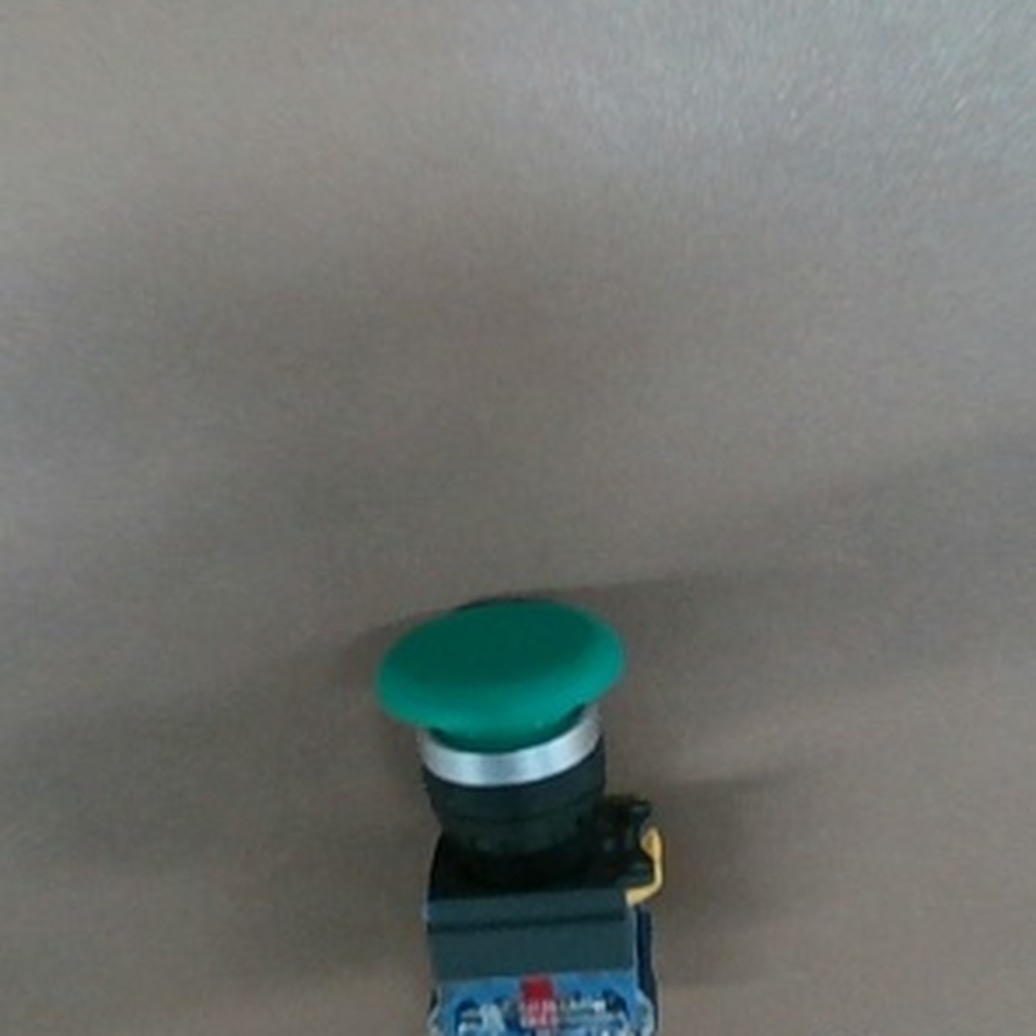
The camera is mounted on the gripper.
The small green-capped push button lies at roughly 21 centimeters from the camera.
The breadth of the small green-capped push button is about 4 centimeters.
